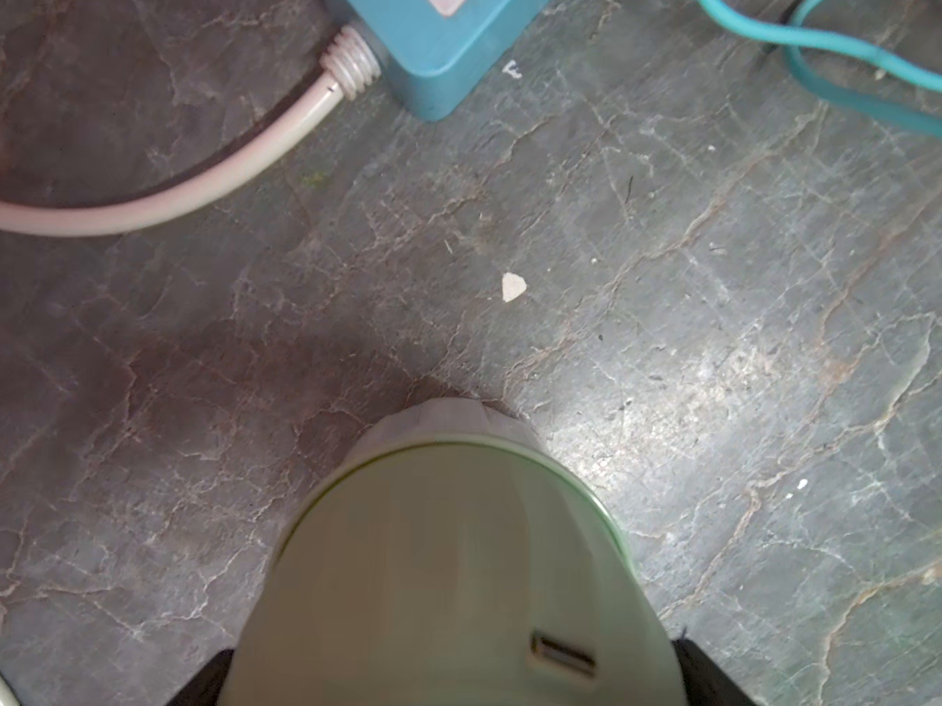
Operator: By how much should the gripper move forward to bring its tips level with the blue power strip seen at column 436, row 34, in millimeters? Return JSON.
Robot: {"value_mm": 76}
